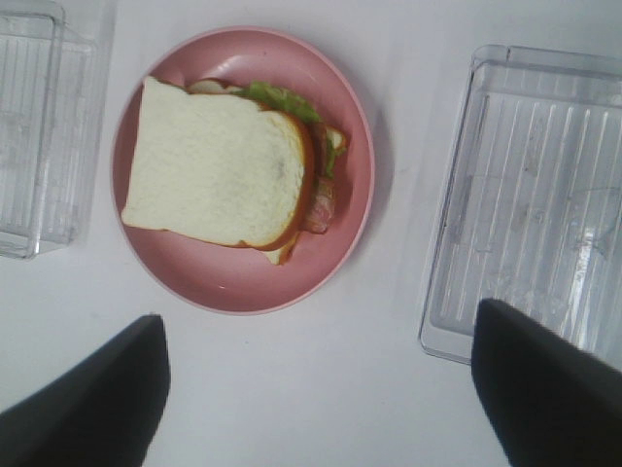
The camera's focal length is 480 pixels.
How far in the gripper's pointing direction does the sandwich @ (x=213, y=164) lie beyond the fingertips? Tell me briefly.
Answer:
The remaining forward travel before the fingers are even with the sandwich @ (x=213, y=164) is 0.236 m.
distance left right from fingers to the sandwich @ (x=213, y=164)? Tell me briefly.
Answer:
Lining my fingers up with the sandwich @ (x=213, y=164) takes a sideways move of 0.068 m left.
